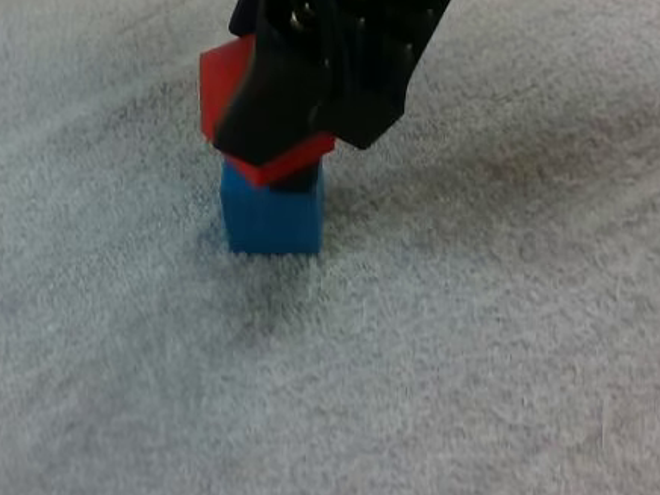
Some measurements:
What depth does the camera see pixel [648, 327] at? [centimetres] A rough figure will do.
around 36 cm
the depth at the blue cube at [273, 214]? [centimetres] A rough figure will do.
around 38 cm
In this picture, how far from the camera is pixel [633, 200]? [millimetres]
around 393 mm
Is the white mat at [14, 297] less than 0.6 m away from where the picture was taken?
yep
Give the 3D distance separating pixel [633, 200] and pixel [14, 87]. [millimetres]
around 307 mm
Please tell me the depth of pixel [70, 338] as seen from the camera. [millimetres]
around 377 mm
